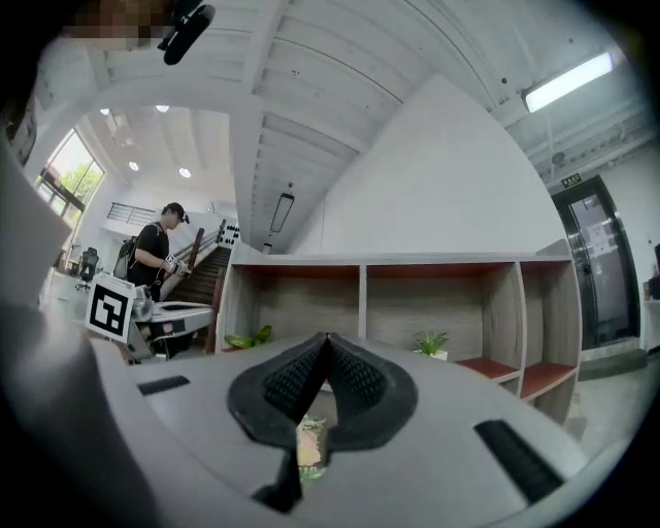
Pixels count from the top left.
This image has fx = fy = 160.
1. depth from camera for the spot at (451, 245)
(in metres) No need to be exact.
0.58 m
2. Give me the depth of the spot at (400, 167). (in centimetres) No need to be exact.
95 cm
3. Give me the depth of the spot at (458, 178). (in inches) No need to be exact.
22 in
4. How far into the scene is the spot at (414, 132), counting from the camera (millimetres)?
852 mm
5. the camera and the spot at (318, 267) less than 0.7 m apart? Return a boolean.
true
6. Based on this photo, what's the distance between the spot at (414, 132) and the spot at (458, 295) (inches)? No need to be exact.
46 in
